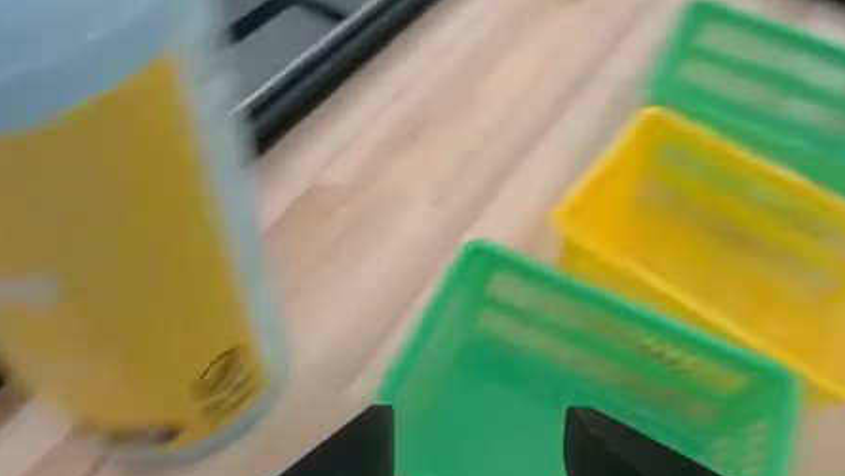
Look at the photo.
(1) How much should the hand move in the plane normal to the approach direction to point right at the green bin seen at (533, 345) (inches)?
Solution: right: 1.6 in / down: 2.1 in
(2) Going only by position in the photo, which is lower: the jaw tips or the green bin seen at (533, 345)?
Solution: the jaw tips
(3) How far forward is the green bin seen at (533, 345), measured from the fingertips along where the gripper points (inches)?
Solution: 7.2 in
